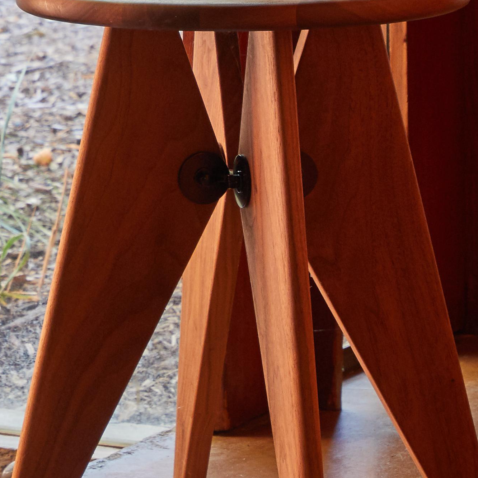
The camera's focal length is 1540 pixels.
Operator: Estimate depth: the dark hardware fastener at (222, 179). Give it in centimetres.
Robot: 120.3 cm.
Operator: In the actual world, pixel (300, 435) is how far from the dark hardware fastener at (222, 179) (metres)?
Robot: 0.214 m.
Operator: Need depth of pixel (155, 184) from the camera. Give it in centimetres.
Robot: 119.0 cm.
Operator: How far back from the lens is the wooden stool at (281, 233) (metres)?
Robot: 1.127 m.
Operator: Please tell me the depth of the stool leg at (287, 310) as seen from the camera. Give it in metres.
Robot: 1.132 m.
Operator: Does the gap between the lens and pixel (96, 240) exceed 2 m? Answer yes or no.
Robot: No.
